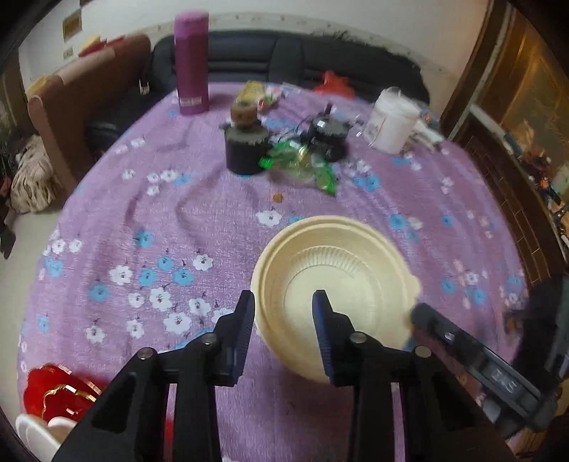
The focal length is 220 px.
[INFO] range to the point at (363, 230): 205 millimeters
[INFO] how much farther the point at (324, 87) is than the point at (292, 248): 607 millimeters
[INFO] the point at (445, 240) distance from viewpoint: 274 millimeters
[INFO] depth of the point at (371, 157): 349 millimeters
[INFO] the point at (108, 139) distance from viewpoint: 779 millimeters
